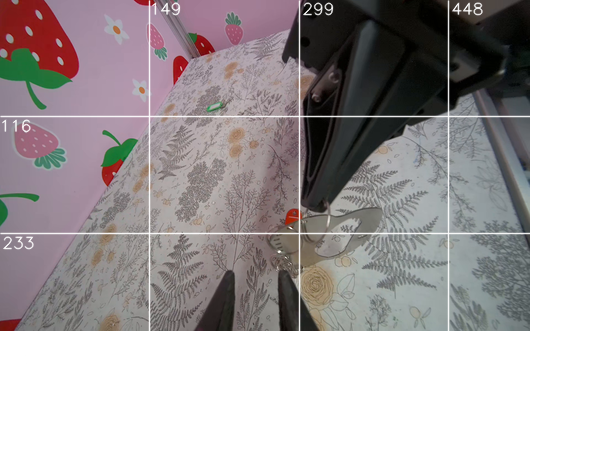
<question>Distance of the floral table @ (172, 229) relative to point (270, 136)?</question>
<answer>239 mm.</answer>
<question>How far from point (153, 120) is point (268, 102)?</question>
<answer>377 mm.</answer>
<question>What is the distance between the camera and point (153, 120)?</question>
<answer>567 mm.</answer>
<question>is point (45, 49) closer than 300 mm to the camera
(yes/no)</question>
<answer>No.</answer>
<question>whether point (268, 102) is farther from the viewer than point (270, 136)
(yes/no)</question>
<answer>Yes.</answer>
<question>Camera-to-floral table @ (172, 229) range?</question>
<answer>331 mm.</answer>
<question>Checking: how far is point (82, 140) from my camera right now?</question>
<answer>461 mm.</answer>
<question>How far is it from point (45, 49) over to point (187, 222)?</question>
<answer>481 mm.</answer>
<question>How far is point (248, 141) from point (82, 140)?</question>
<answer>427 mm.</answer>
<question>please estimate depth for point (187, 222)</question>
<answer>326 mm.</answer>
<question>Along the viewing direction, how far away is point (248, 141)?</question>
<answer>372 mm.</answer>
